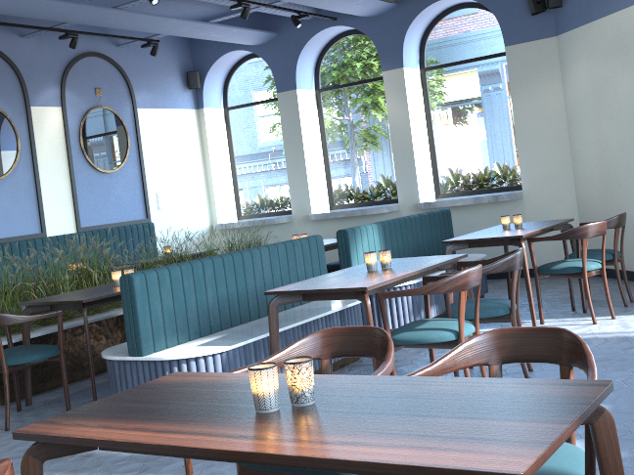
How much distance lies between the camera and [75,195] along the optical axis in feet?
33.9

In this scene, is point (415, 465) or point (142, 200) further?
point (142, 200)

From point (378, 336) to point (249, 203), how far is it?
972 cm

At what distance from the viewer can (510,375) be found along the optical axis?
5.57 meters

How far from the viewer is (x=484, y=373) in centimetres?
496

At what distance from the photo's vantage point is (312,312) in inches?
245

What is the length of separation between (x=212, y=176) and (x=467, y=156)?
3.72 m

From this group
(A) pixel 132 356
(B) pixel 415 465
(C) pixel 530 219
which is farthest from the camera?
(C) pixel 530 219

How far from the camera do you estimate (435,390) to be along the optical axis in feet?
7.59

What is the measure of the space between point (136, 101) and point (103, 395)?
587cm

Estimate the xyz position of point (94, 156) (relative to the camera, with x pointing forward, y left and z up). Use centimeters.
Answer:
(1066, 277, 100)

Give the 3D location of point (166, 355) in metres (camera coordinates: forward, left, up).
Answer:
(5.13, 0.89, -0.70)

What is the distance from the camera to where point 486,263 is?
5786 mm

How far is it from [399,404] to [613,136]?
741cm

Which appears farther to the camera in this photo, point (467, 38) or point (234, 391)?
point (467, 38)

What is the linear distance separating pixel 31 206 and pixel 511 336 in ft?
26.2

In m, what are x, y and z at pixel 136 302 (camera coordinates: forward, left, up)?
(5.16, 1.08, -0.39)

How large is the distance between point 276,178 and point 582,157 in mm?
4541

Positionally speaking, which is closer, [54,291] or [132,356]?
[132,356]

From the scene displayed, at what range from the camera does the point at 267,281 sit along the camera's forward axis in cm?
630

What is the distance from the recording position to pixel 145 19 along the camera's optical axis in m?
9.45

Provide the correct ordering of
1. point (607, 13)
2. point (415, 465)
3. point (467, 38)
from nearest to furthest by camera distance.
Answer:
point (415, 465) → point (607, 13) → point (467, 38)

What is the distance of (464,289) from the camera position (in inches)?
186
